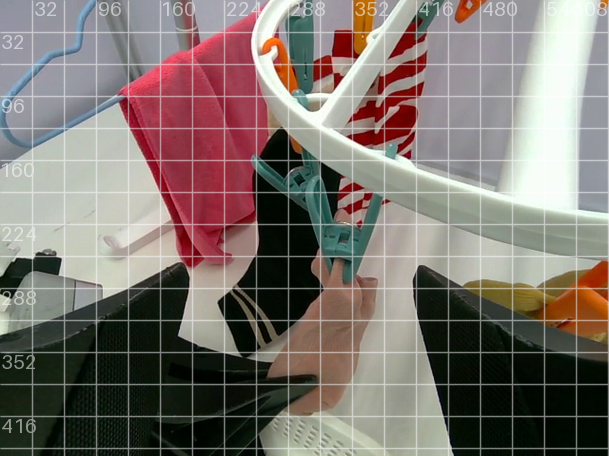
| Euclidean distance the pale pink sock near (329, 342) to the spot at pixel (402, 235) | 0.351 m |
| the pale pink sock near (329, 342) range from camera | 0.217 m |
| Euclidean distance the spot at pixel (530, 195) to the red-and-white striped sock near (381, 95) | 0.277 m |
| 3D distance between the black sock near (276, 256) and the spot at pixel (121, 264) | 0.282 m |
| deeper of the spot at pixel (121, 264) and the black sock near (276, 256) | the spot at pixel (121, 264) |
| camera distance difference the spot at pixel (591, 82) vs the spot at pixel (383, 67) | 0.142 m |
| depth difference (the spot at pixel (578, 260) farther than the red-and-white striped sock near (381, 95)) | 0.142 m |
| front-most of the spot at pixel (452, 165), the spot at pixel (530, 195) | the spot at pixel (530, 195) |
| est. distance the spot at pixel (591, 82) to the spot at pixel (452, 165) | 0.219 m |
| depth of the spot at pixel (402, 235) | 0.540 m |
